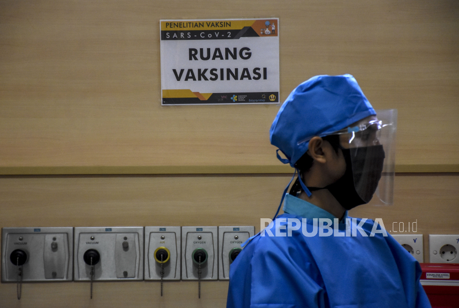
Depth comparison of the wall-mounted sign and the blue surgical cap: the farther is the wall-mounted sign.
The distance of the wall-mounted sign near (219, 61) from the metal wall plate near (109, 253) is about 0.68 m.
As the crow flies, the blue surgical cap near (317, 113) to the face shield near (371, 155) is 0.15 m.
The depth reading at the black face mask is 1.06 m.
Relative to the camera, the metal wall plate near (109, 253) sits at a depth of 1.53 m.
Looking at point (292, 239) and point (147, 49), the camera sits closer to point (292, 239).
